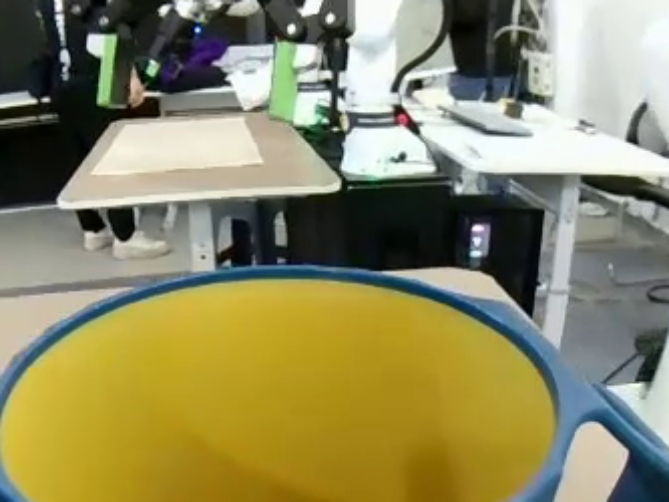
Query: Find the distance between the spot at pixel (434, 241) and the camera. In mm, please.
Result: The depth is 1692 millimeters.
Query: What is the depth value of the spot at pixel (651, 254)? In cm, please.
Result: Roughly 365 centimeters.
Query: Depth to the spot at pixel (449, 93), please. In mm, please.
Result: Maybe 2778 millimeters.
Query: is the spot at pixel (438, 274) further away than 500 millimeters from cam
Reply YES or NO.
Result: YES
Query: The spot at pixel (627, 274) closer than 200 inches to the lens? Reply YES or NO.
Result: YES
